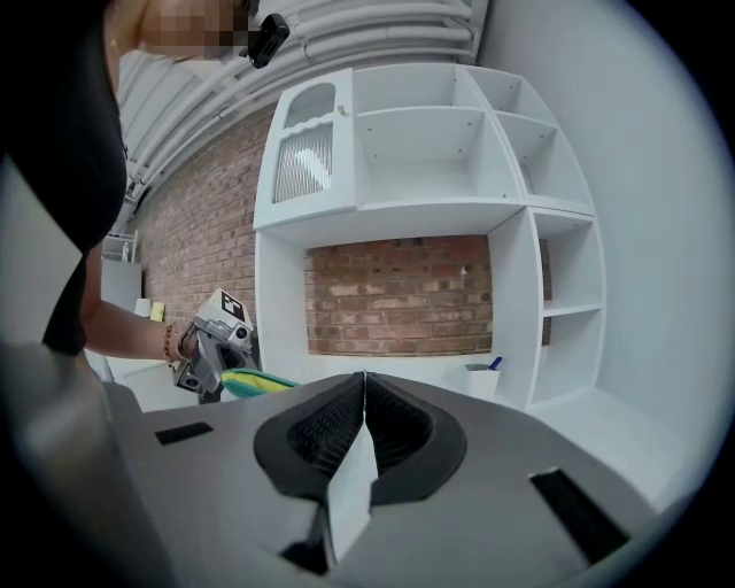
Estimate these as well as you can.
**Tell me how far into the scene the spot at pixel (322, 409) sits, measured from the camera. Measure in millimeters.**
63

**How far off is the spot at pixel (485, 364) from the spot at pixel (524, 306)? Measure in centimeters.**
25.0

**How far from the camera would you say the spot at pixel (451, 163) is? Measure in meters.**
0.555

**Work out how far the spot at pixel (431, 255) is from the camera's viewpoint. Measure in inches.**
25.5

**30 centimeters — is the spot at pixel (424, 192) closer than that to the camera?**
nope

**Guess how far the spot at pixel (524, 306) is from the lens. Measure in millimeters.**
351

